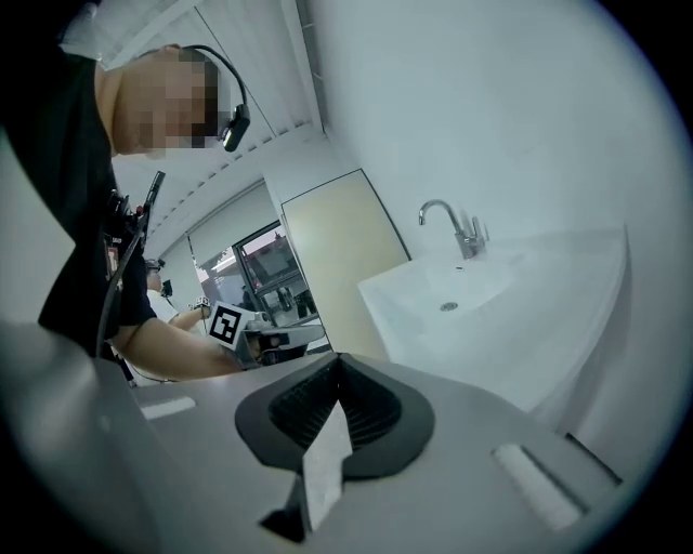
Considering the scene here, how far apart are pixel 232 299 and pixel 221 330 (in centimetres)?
251.7

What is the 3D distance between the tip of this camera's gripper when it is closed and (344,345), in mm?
1300

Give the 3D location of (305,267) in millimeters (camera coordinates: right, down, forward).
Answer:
(-332, -51, 1407)

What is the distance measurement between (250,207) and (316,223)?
1.40 metres

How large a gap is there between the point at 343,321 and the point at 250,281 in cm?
166.8

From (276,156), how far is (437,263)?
91.83 inches

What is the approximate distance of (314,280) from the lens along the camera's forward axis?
1382mm

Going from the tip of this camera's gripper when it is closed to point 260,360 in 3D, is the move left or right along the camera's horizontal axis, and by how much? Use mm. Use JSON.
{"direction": "left", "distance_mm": 119}

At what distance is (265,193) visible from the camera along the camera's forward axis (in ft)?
6.84

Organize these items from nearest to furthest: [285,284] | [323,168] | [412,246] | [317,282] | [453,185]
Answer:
[453,185]
[412,246]
[317,282]
[323,168]
[285,284]

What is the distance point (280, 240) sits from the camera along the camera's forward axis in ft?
7.10

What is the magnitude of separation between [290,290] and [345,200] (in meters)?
1.47

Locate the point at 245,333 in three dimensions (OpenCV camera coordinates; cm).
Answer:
(-14.2, 8.7, 20.7)

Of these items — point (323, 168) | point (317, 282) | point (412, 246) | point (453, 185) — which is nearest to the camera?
point (453, 185)

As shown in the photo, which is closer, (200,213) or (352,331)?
(352,331)

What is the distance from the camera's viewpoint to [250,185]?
2.05m

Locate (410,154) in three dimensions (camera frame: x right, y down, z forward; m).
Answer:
(0.333, -0.593, 0.670)

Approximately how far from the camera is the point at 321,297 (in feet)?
4.46

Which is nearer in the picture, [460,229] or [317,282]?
[460,229]

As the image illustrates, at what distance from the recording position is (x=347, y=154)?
1649 millimetres

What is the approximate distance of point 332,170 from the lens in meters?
1.79

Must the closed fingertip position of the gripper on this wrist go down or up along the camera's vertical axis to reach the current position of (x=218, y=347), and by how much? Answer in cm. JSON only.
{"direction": "down", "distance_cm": 6.5}

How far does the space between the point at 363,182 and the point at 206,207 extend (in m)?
2.34

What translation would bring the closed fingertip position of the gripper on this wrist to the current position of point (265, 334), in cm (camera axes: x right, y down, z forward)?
(-10.9, 3.9, 11.5)

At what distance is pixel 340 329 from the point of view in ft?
4.28

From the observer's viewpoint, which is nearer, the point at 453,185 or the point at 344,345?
the point at 453,185

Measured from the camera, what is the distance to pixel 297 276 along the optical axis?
7.333 ft
